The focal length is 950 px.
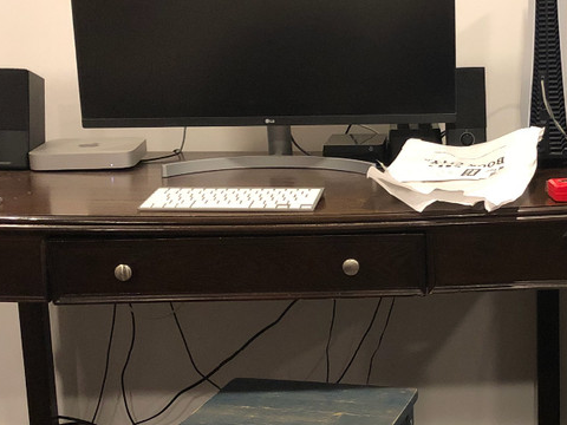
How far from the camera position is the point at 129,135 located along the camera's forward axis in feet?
7.05

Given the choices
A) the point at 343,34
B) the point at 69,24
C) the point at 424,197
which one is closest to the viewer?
the point at 424,197

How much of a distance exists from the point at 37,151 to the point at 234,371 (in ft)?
2.32

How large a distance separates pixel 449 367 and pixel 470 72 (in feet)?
2.35

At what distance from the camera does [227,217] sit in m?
1.45

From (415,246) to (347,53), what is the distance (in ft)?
1.47

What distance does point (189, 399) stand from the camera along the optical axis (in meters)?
2.24

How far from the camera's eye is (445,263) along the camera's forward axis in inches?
58.1

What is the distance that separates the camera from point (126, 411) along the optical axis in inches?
89.0

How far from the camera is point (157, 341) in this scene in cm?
222

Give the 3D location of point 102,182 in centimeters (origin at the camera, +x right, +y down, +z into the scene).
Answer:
(-34, -6, 175)

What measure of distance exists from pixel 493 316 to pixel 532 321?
0.09 metres

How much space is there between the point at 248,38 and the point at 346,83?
0.66ft

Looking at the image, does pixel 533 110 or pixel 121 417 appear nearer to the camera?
pixel 533 110

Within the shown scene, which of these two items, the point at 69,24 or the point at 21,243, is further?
the point at 69,24

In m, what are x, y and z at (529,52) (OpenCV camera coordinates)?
(0.46, -0.30, 1.78)

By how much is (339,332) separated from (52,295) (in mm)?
846

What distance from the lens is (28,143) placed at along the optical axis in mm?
1881

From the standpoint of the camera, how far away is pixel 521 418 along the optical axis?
220 centimetres

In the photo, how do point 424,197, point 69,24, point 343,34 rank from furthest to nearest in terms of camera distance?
point 69,24 > point 343,34 > point 424,197

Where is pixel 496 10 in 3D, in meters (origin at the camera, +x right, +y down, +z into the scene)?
(0.44, -0.42, 2.00)

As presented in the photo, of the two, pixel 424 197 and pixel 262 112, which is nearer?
pixel 424 197

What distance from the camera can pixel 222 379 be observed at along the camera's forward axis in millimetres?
2227
